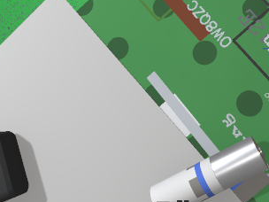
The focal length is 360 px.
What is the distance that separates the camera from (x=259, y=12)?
222mm

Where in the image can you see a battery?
(212,174)

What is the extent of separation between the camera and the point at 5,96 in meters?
0.284

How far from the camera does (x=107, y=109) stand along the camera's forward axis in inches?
10.06

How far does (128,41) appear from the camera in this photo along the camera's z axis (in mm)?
253

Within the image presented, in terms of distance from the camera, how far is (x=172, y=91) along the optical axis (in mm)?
241

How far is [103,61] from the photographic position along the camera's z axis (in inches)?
10.17
